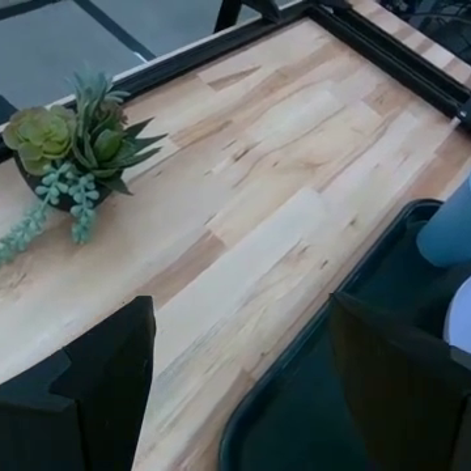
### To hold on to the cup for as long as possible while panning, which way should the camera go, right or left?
Right.

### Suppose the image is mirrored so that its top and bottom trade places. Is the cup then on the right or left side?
Right.

